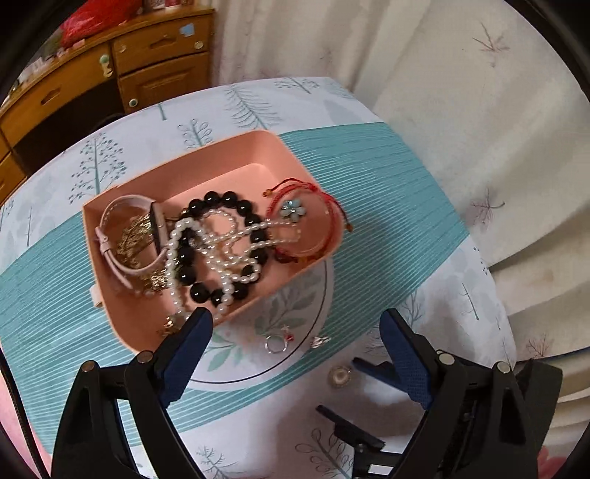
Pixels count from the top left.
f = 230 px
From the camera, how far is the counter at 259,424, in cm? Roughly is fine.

14 centimetres

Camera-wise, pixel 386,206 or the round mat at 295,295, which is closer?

The round mat at 295,295

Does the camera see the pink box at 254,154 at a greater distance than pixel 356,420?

Yes

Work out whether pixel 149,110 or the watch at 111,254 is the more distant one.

Pixel 149,110

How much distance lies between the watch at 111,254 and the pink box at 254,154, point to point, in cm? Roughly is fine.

16 centimetres

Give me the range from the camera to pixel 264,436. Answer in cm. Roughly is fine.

13 centimetres

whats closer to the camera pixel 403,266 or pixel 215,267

Pixel 215,267

